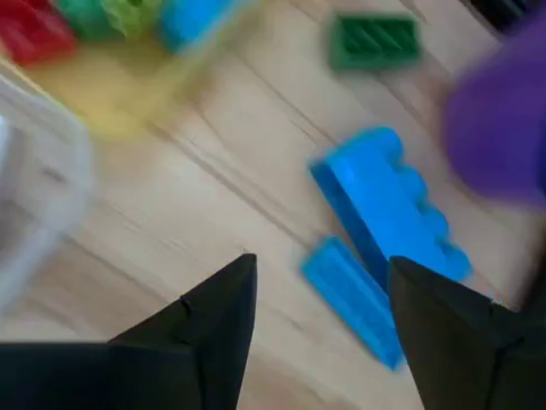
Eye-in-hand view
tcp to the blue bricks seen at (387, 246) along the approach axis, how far About 0.11 m.
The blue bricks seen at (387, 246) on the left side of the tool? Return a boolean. False
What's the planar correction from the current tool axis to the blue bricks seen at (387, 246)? 0.05 m right / 0.05 m down.
